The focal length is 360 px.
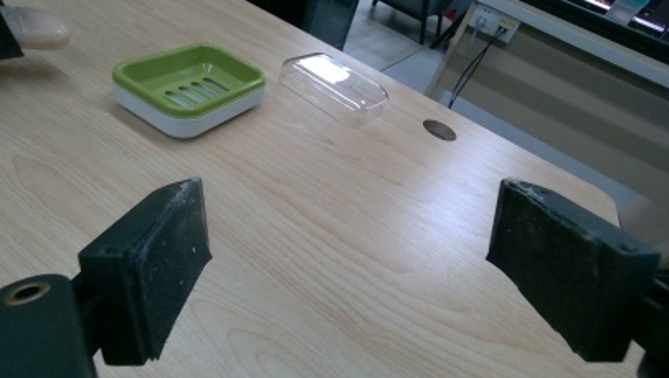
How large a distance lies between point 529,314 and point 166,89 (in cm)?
38.8

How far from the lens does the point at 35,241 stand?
0.691ft

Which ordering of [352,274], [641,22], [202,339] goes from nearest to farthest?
[202,339] → [352,274] → [641,22]

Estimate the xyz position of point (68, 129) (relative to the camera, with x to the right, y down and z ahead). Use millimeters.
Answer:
(-218, -49, 288)

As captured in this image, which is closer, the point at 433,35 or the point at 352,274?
the point at 352,274

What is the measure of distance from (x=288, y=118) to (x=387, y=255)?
0.20 meters

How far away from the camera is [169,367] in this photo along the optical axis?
184mm

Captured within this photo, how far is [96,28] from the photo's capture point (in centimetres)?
43.3

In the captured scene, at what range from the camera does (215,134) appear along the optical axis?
341 millimetres

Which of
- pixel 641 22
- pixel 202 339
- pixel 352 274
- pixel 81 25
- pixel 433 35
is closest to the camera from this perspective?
pixel 202 339

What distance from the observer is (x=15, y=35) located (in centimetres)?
28.1

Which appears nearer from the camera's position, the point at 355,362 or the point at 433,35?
the point at 355,362

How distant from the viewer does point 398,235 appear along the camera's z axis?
0.31 metres

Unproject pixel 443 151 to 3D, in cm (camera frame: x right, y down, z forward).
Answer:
(13.5, -4.7, 44.6)

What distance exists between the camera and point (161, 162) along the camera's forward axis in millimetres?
292

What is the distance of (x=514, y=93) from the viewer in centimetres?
135.1

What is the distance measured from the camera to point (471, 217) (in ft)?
1.19

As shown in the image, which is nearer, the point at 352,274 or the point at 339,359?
the point at 339,359

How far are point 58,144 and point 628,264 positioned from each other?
0.34m

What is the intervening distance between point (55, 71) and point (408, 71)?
7.618 feet

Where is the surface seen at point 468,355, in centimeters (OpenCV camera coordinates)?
(9.1, 11.3, 24.4)

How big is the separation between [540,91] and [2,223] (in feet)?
4.91

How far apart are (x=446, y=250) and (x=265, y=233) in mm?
159
